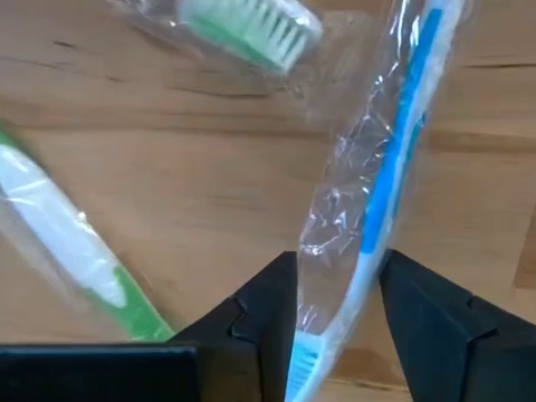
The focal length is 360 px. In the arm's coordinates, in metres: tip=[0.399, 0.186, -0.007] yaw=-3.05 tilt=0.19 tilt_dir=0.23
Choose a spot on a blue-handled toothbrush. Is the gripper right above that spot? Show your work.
Blue-handled toothbrush: pixel (317, 347)
Going straight down, the gripper lands at: (345, 262)
Error right in the picture ≈ -0.007 m
Error up in the picture ≈ -0.030 m
Picture right, in the arm's axes = (cos(yaw), sin(yaw)) = (cos(-3.05), sin(-3.05)) = (-0.996, -0.091)
Picture up, in the arm's axes = (-sin(yaw), cos(yaw)) = (0.091, -0.996)
Move = error right × picture right + error up × picture up = -0.007 × (-0.996, -0.091) + (-0.030) × (0.091, -0.996) = (0.004, 0.031) m
Goal = tip + move = (0.399, 0.186) + (0.004, 0.031) = (0.403, 0.217) m
Length of the move = √(0.004² + 0.031²) = 0.031 m
Lined up (within 0.02 m)? 0.031 ≥ 0.02, so no
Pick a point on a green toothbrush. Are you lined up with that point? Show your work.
Green toothbrush: pixel (265, 29)
Going straight down, the gripper lands at: (345, 262)
Error right in the picture ≈ -0.022 m
Error up in the picture ≈ 0.064 m
Picture right, in the arm's axes = (cos(yaw), sin(yaw)) = (cos(-3.05), sin(-3.05)) = (-0.996, -0.091)
Picture up, in the arm's axes = (-sin(yaw), cos(yaw)) = (0.091, -0.996)
Move = error right × picture right + error up × picture up = -0.022 × (-0.996, -0.091) + 0.064 × (0.091, -0.996) = (0.028, -0.062) m
Goal = tip + move = (0.399, 0.186) + (0.028, -0.062) = (0.427, 0.124) m
Length of the move = √(0.028² + (-0.062)²) = 0.068 m
Lined up (within 0.02 m)? 0.068 ≥ 0.02, so no
